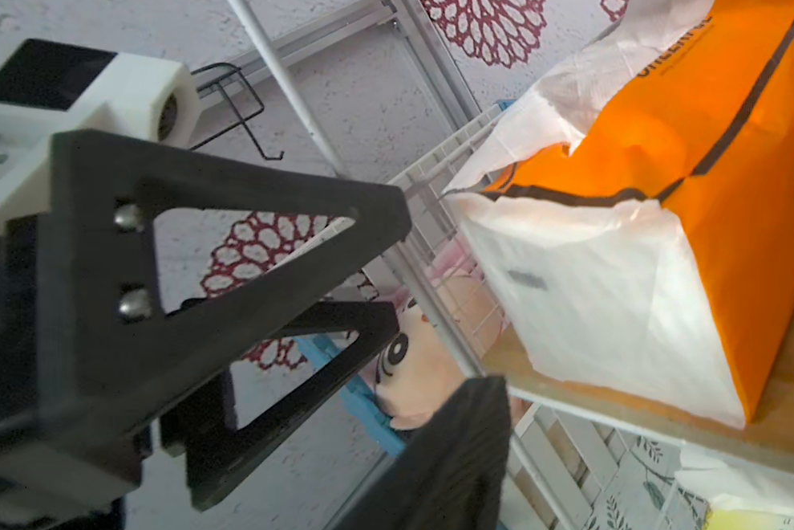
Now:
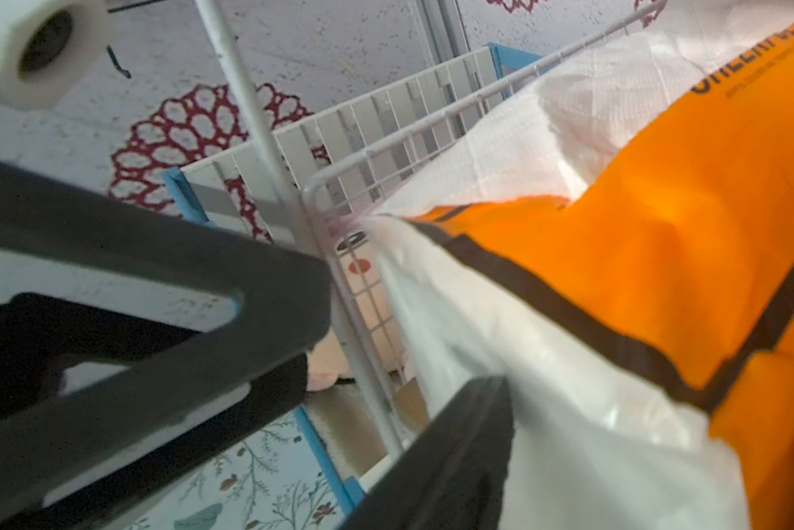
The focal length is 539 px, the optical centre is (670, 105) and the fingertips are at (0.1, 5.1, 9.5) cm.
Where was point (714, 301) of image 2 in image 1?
[665, 166]
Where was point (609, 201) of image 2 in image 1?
[598, 142]
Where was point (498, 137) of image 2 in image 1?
[516, 125]
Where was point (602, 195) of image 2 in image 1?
[593, 140]
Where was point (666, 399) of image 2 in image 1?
[636, 202]
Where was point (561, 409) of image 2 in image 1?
[579, 249]
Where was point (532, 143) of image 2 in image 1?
[540, 121]
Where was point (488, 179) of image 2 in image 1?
[515, 149]
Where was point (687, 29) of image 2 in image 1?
[644, 25]
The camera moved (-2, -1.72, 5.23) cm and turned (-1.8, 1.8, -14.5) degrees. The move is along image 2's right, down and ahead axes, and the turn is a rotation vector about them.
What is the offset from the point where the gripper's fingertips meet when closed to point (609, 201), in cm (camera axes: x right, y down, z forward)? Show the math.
Match in image 1: (598, 142)
Lens distortion: small
With the camera's turn undone = (598, 142) rotated by (1.8, -1.8, 14.5) degrees = (576, 104)
Disparity in y = 104 - 201 = -97 px
Pixels from centre = 104 - 105 = -1 px
Depth = (focal length * move down - pixels from centre * move ahead) / disparity = (539 * (-1.72) - (-1) * 5.23) / (-97) = (-927.08 - (-5.23)) / (-97) = -921.85 / (-97) = 9.5 cm
Right of the camera = (x - centre x) * depth / focal length = (609 - 670) * 9.5 / 539 = -1.1 cm
Down from the camera = (y - centre y) * depth / focal length = (201 - 105) * 9.5 / 539 = 1.7 cm
From the fingertips = (right, down, depth) - fingertips = (-1.1, 1.7, 9.5) - (0.1, 5.1, 9.5) = (-1.2, -3.4, 0.0) cm
Between the fingers? no
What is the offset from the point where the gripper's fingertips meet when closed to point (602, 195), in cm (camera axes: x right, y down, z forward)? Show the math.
Match in image 1: (593, 140)
Lens distortion: small
With the camera's turn undone = (593, 140) rotated by (1.8, -1.8, 14.5) degrees = (572, 101)
Disparity in y = 101 - 195 = -94 px
Pixels from centre = 101 - 105 = -4 px
Depth = (focal length * move down - pixels from centre * move ahead) / disparity = (539 * (-1.72) - (-4) * 5.23) / (-94) = (-927.08 - (-20.92)) / (-94) = -906.16 / (-94) = 9.6 cm
Right of the camera = (x - centre x) * depth / focal length = (602 - 670) * 9.6 / 539 = -1.2 cm
Down from the camera = (y - centre y) * depth / focal length = (195 - 105) * 9.6 / 539 = 1.6 cm
From the fingertips = (right, down, depth) - fingertips = (-1.2, 1.6, 9.6) - (0.1, 5.1, 9.5) = (-1.3, -3.5, 0.1) cm
Between the fingers? no
